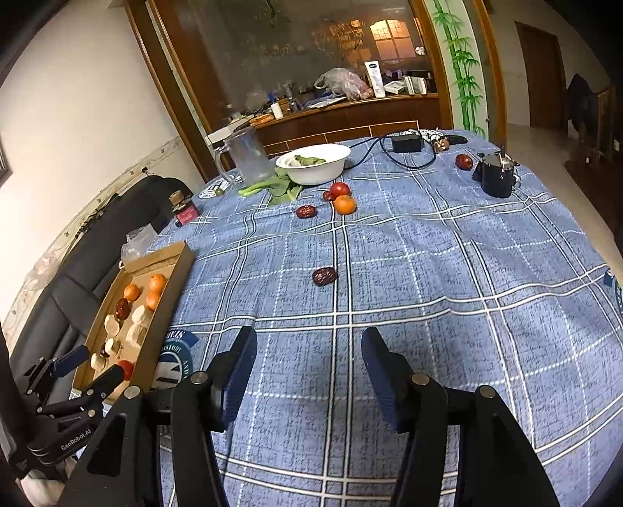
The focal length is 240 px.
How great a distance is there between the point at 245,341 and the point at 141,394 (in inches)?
2.02

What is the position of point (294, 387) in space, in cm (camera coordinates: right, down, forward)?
(-1.2, 10.5, 19.5)

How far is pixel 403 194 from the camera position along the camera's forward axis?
0.344m

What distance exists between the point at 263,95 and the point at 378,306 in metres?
1.327

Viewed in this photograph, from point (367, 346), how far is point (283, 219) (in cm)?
33.2

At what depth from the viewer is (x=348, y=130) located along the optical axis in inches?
34.22

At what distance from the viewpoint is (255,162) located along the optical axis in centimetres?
50.4

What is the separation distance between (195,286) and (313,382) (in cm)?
24.7

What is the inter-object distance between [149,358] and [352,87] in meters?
1.051

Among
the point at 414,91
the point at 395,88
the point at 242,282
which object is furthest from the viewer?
the point at 395,88

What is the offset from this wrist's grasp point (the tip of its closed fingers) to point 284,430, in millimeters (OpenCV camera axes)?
(-21, 98, 38)

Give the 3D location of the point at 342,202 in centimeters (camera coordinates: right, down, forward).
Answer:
(5.2, -10.0, 34.6)

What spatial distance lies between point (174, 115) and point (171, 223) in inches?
43.66

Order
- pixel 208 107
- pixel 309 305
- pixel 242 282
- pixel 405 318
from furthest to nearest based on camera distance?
pixel 208 107 > pixel 242 282 > pixel 309 305 > pixel 405 318

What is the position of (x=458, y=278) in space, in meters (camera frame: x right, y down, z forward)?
(0.158, 0.010, 0.216)

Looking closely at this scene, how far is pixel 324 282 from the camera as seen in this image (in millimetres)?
267

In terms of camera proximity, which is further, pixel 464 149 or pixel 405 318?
pixel 464 149

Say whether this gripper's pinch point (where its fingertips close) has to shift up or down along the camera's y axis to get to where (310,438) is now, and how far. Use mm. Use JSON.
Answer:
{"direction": "down", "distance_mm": 98}

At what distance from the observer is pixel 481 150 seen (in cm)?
37.9

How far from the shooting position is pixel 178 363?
0.816 feet

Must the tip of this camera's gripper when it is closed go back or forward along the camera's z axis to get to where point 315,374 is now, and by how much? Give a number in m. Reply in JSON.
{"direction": "forward", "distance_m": 0.069}

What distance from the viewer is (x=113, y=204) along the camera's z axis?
100.4cm

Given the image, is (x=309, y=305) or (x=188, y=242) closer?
(x=309, y=305)

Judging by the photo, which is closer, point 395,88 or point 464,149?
point 464,149

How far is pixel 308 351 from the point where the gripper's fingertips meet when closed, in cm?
9.7

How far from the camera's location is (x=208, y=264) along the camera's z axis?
0.384 m

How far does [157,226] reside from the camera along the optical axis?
1.118 meters
